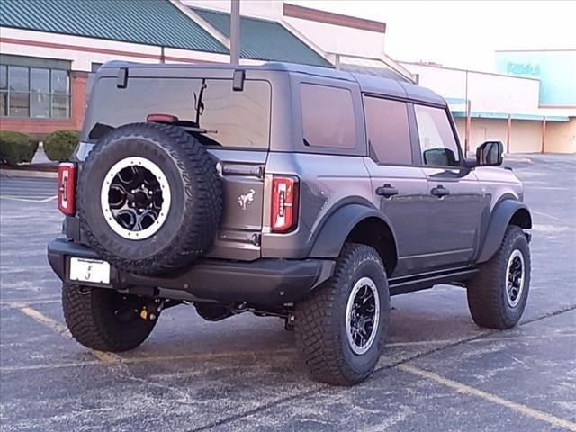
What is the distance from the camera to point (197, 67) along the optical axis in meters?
6.07

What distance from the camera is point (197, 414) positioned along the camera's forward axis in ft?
17.7

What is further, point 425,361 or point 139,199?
point 425,361

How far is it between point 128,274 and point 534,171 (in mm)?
38377

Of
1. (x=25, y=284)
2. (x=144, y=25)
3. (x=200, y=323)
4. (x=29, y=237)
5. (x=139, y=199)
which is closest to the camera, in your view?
(x=139, y=199)

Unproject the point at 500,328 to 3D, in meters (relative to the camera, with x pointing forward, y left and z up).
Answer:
(8.02, -1.87, -0.99)

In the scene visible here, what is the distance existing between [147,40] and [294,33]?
1603 centimetres

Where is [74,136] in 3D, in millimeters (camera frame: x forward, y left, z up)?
(30000, 7031, 2620)

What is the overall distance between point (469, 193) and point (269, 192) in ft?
8.56

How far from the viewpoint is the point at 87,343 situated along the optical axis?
21.8ft

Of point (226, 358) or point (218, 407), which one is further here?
point (226, 358)

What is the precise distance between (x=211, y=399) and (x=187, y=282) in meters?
0.76

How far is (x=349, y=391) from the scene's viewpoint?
597cm

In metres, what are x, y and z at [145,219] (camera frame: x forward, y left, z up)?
(5.50, 0.86, -0.02)

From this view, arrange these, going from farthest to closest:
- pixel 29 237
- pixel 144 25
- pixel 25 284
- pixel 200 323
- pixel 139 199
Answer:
1. pixel 144 25
2. pixel 29 237
3. pixel 25 284
4. pixel 200 323
5. pixel 139 199

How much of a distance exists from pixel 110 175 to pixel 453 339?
3.47m

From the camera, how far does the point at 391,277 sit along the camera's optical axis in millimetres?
6848

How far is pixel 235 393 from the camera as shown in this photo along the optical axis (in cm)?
584

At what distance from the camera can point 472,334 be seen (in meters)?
7.86

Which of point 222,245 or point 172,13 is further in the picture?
point 172,13

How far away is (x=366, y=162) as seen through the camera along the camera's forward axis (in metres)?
6.40

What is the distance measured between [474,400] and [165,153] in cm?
250

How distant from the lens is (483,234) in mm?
7809
